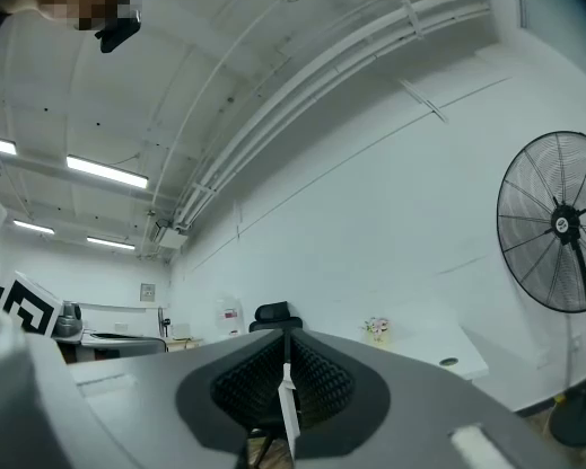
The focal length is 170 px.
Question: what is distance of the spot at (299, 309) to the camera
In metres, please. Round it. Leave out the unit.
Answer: 1.4

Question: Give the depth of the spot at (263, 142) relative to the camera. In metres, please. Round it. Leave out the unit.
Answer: 1.7

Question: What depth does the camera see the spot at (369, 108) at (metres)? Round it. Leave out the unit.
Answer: 1.3

